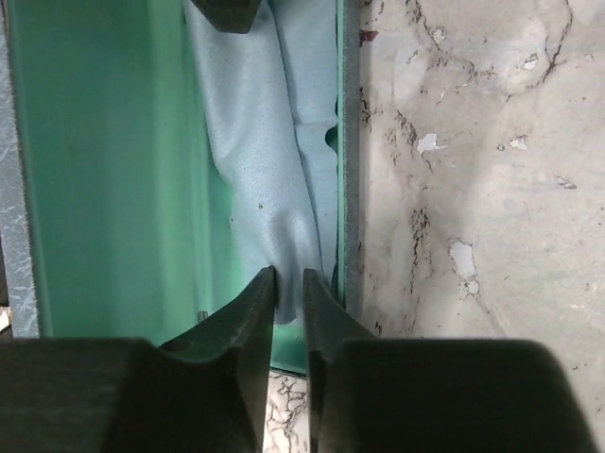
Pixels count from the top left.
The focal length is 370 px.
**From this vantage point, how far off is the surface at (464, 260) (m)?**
0.128

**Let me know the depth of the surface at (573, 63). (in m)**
0.107

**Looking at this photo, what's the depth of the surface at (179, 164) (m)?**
0.150

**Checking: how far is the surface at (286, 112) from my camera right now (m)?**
0.139

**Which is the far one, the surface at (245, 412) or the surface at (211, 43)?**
surface at (211, 43)

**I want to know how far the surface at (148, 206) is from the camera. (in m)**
0.140

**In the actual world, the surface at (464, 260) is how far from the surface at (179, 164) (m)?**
0.115

